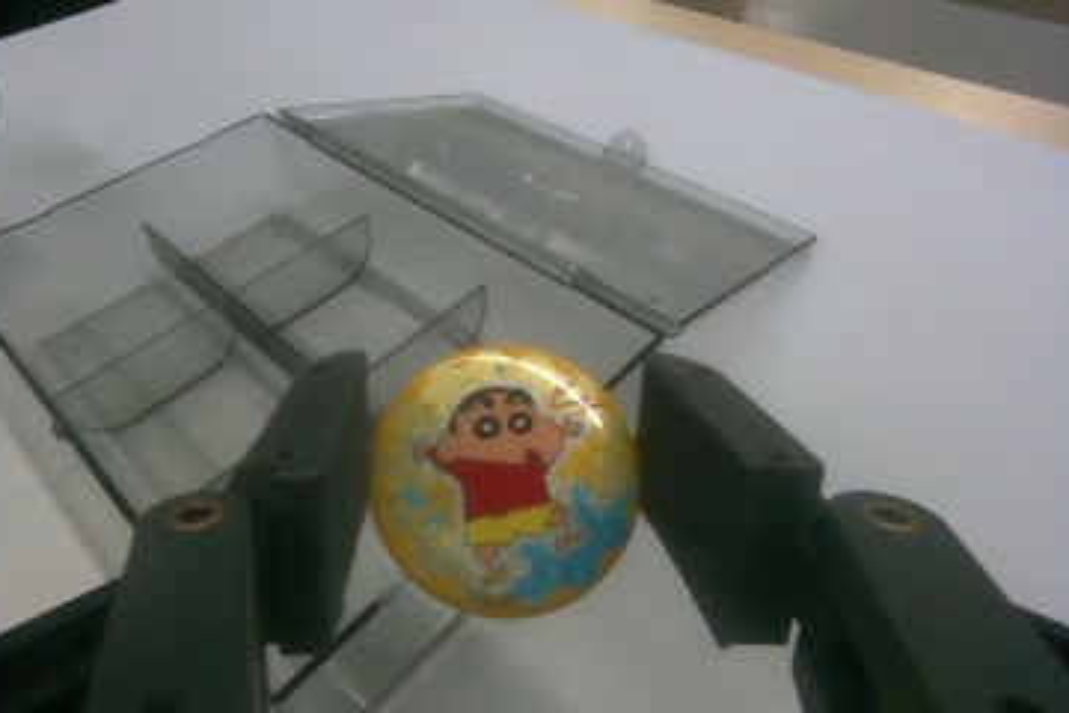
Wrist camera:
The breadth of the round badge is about 3.6 cm.
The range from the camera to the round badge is 8.5 cm.
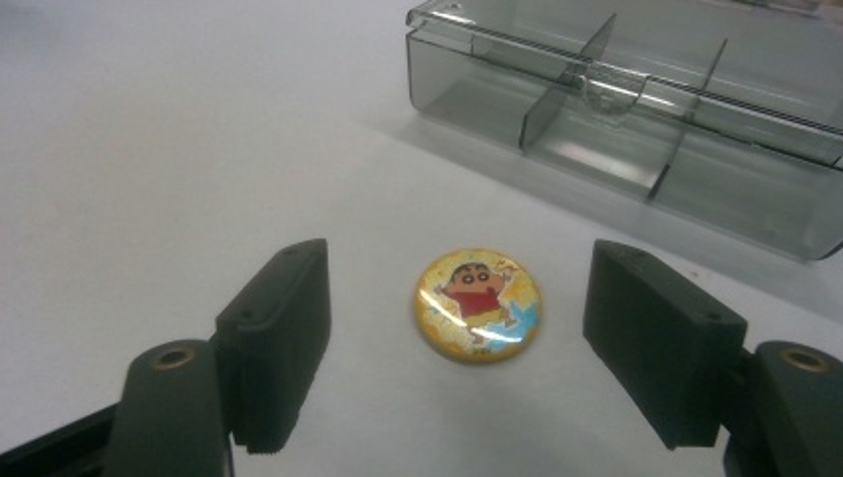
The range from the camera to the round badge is 15.0 cm.
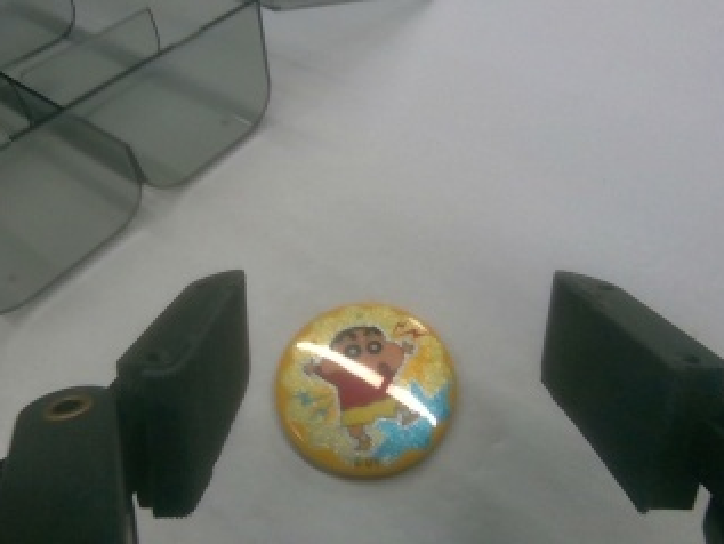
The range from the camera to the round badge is 12.3 cm.
